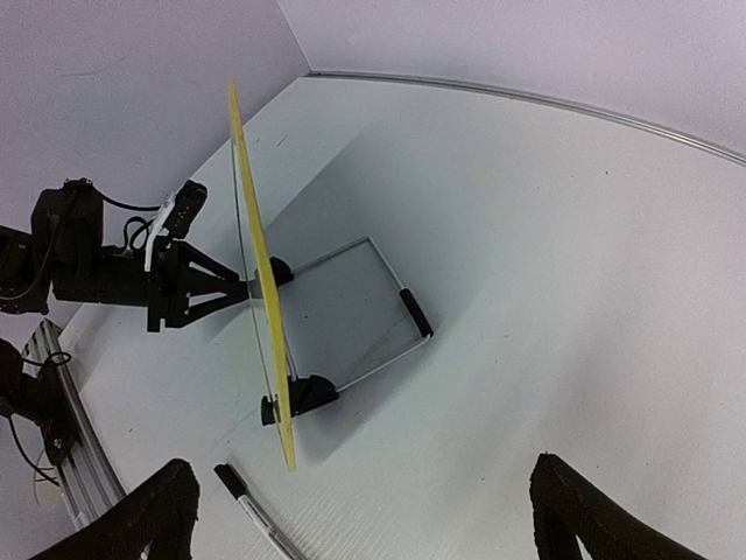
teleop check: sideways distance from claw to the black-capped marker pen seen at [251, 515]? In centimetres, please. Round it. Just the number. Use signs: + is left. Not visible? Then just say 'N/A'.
10
